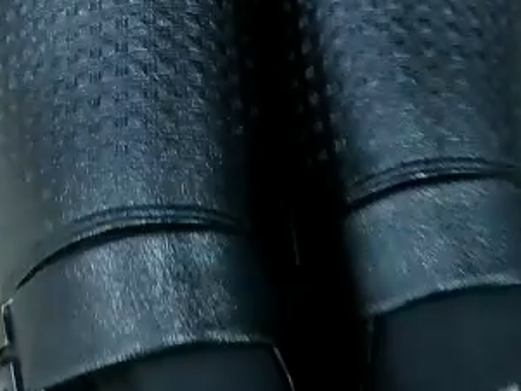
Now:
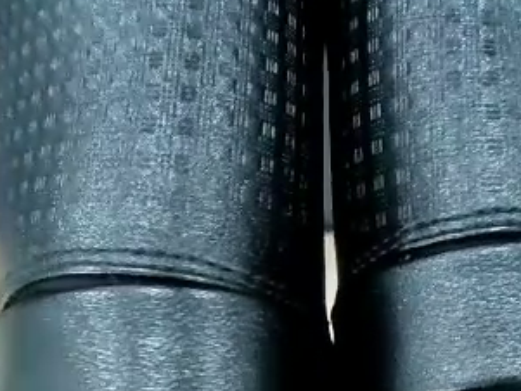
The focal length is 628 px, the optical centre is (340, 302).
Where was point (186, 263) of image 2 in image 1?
moved
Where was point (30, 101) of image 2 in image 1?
moved
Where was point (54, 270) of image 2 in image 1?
moved
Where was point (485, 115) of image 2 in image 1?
moved
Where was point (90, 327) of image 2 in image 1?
moved
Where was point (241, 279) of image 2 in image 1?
moved
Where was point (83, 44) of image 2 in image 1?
moved
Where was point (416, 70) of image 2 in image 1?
moved
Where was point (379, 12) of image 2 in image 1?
moved
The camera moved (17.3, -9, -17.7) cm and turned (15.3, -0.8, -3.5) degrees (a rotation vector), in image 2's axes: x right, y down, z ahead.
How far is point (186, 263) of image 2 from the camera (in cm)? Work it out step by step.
Match in image 1: it moved, so can't triangulate
Depth by eye ~ 8.7 cm
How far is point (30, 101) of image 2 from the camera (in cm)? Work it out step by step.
Match in image 1: it moved, so can't triangulate
Depth by eye ~ 8.9 cm
